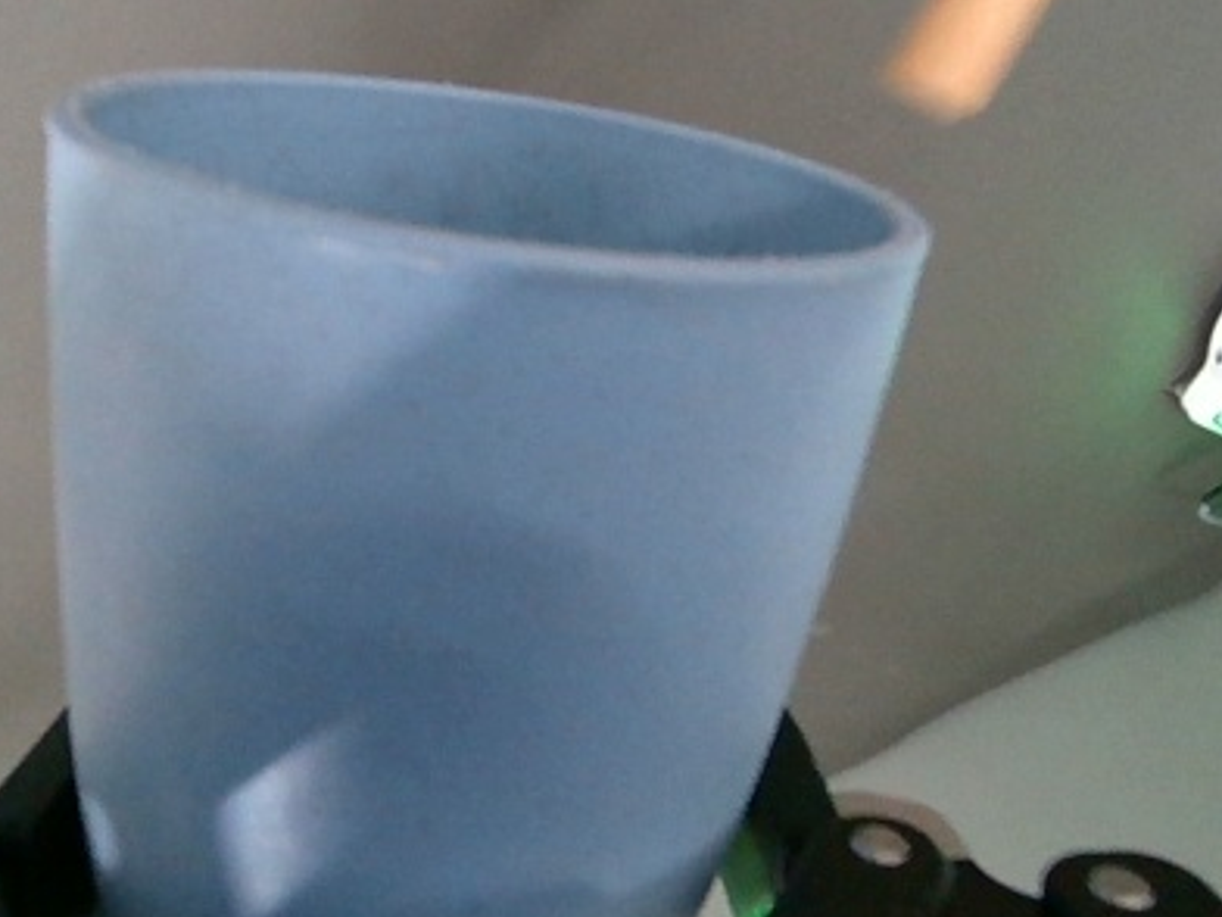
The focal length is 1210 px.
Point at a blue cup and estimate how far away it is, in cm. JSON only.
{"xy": [466, 403], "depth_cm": 8.2}
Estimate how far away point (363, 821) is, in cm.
9.7
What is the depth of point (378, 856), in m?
0.098
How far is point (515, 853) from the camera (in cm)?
9.9
